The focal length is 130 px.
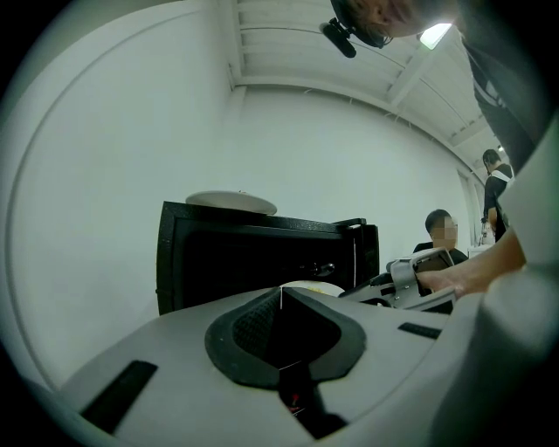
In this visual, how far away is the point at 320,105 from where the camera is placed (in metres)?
1.209

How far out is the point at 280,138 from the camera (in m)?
1.095

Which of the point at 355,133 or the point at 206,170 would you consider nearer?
the point at 206,170

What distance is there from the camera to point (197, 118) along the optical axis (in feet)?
2.167

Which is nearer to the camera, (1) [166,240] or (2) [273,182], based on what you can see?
(1) [166,240]

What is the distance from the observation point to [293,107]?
1166 millimetres

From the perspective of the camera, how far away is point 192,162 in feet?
2.319

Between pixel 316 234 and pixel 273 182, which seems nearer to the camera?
pixel 316 234

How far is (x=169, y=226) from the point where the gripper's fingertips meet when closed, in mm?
157

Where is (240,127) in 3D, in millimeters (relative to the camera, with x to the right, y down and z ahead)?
(-380, -896, 1058)

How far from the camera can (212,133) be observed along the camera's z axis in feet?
2.948

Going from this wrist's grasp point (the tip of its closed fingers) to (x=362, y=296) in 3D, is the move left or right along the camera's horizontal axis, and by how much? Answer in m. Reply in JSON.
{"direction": "right", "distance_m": 0.116}

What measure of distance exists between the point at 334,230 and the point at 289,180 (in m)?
0.853

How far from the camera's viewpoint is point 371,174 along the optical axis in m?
1.151

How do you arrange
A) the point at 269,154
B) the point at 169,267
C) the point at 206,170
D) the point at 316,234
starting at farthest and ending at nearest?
1. the point at 269,154
2. the point at 206,170
3. the point at 316,234
4. the point at 169,267

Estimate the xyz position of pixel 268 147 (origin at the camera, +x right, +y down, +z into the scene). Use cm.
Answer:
(-10.9, -65.9, 106.7)

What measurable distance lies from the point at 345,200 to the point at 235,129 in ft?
3.900

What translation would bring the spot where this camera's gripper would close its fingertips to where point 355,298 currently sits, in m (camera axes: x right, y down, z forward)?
(0.107, 0.064, 0.063)

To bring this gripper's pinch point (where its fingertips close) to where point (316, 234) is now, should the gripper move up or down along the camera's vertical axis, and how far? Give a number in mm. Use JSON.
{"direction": "up", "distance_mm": 30}

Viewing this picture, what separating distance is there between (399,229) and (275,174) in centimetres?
137.2

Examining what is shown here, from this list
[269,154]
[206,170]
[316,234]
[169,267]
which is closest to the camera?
[169,267]

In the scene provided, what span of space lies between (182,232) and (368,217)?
1.322 metres

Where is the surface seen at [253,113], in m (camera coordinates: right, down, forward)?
(-0.277, -1.110, 1.105)

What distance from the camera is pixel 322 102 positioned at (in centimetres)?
121.8

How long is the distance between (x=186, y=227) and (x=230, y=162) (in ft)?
3.367

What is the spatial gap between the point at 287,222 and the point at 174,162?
28.45 inches

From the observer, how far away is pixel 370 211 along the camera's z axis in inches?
43.22
